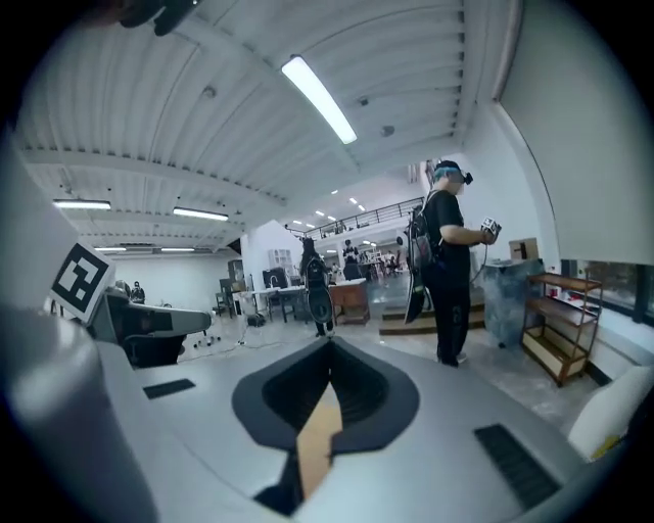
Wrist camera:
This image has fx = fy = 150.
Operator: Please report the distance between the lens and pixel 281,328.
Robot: 292.7 cm
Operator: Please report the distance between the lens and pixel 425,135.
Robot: 181.4 cm
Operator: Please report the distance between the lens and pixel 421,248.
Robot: 89.3 cm
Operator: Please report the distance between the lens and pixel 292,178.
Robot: 267.4 cm
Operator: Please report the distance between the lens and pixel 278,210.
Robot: 362.7 cm
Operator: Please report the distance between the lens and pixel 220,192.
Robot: 246.4 cm
